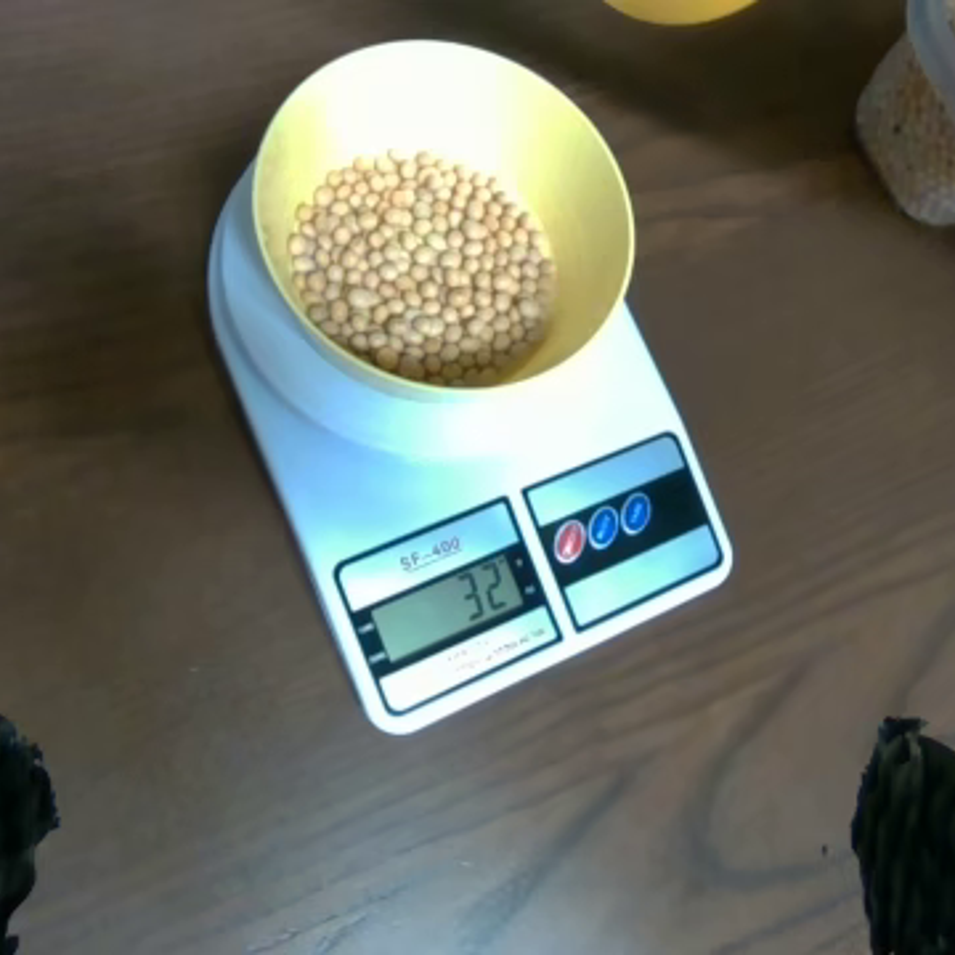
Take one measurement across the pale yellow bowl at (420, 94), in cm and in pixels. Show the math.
Physical size ≈ 11.4 cm
Edges: (284, 294), (598, 137)
Size in the image = √((598 − 284)² + (294 − 137)²) = 351 px
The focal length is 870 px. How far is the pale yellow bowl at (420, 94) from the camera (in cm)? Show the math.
Distance from the camera = focal length × physical size / size in the image = 870 × 11.4 / 351 = 28.3 cm
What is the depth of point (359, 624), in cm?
28.8
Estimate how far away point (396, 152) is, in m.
0.300
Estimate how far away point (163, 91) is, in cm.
33.9
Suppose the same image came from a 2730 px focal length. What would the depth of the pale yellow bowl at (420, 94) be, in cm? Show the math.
Distance from the camera = focal length × physical size / size in the image = 2730 × 11.4 / 351 = 88.7 cm
